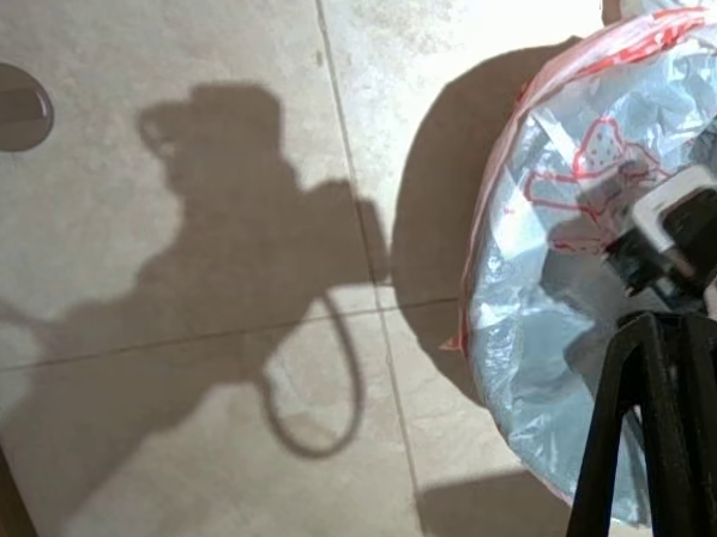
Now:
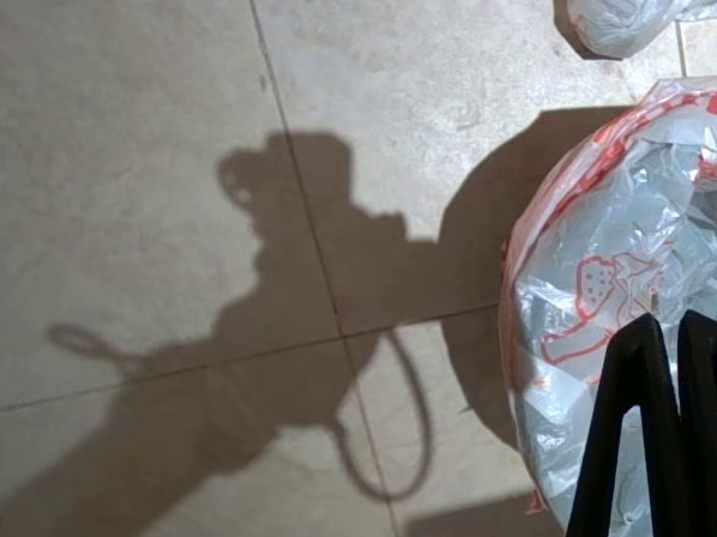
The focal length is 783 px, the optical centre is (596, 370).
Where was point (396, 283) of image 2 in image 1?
[434, 259]
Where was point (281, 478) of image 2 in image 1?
[311, 442]
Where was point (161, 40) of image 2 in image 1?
[222, 10]
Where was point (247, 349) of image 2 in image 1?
[286, 316]
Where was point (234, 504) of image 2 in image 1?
[263, 465]
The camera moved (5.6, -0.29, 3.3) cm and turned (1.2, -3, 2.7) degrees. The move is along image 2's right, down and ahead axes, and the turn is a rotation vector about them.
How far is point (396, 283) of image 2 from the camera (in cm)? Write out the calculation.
Same point in image 1: (434, 259)
Lens distortion: small
Without the rotation = (434, 259) rotated by (-1.2, 3, -2.7) degrees = (472, 283)
Parallax in x = 472 - 396 = 76 px
Pixels from centre = 472 - 596 = -124 px
Depth = (focal length * move right - pixels from centre * move ahead) / parallax = (783 * 5.6 - (-124) * 3.3) / 76 = (4384.8 - (-409.2)) / 76 = 4794 / 76 = 63.1 cm
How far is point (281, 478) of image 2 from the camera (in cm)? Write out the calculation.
Same point in image 1: (311, 442)
Lens distortion: small
Without the rotation = (311, 442) rotated by (-1.2, 3, -2.7) degrees = (360, 469)
Parallax in x = 360 - 281 = 79 px
Pixels from centre = 360 - 596 = -236 px
Depth = (focal length * move right - pixels from centre * move ahead) / parallax = (783 * 5.6 - (-236) * 3.3) / 79 = (4384.8 - (-778.8)) / 79 = 5163.6 / 79 = 65.4 cm
